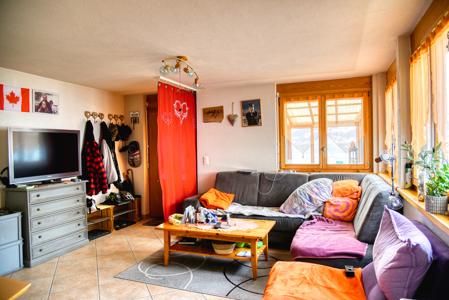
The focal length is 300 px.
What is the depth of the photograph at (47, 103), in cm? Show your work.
Opposite edges: (32, 102), (59, 102)
Physical span ≈ 34.7 cm
Span in the image = 59 - 32 = 27 px
Depth = focal length * physical span / span in the image = 300 * 34.7 / 27 = 385.6 cm
